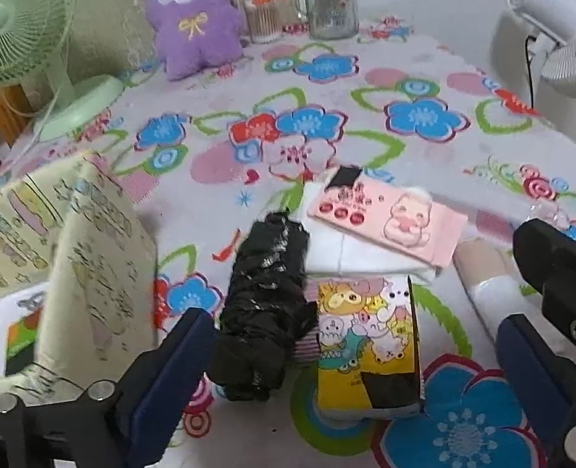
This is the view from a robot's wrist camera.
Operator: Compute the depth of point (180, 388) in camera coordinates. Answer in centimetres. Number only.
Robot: 9.4
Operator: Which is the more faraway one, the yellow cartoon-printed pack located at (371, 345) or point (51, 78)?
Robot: point (51, 78)
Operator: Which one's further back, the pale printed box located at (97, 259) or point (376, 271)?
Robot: point (376, 271)
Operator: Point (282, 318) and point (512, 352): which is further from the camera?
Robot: point (282, 318)
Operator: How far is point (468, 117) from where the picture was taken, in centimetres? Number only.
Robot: 33.0
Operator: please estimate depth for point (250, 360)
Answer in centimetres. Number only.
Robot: 17.4
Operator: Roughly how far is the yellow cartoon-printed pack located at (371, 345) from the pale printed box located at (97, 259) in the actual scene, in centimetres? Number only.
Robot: 14.5
